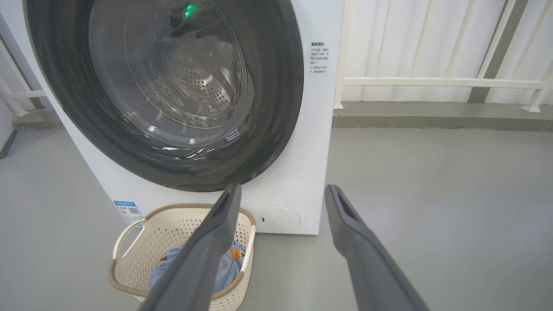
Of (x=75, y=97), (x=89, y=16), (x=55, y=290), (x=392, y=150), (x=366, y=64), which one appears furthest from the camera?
(x=366, y=64)

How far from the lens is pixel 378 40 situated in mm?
1073

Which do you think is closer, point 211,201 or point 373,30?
point 211,201

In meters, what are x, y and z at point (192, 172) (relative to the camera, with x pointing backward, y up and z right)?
(-0.439, -0.038, -0.167)

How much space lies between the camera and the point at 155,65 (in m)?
0.419

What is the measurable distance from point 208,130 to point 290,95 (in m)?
0.219

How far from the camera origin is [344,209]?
0.287 ft

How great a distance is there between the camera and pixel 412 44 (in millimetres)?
1062

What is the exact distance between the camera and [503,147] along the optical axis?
0.921 metres

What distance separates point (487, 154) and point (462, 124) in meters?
0.261

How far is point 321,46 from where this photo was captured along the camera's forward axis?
32.4 centimetres

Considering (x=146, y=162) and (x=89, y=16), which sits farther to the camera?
(x=146, y=162)

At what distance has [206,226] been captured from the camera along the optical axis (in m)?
0.076

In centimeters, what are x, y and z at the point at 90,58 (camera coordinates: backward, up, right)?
(-37.0, 17.0, -32.8)

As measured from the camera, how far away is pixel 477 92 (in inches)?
47.34

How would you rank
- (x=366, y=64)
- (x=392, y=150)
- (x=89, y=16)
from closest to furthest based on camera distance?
(x=89, y=16) → (x=392, y=150) → (x=366, y=64)

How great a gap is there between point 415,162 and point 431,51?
0.628m

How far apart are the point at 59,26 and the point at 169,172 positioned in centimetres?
30.0

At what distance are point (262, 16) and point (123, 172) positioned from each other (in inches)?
18.22

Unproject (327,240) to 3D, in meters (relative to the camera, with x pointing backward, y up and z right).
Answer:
(-0.579, -0.234, 0.142)

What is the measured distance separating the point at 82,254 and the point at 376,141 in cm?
116.8

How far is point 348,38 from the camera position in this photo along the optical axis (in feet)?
3.402

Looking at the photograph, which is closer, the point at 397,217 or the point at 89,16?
the point at 89,16
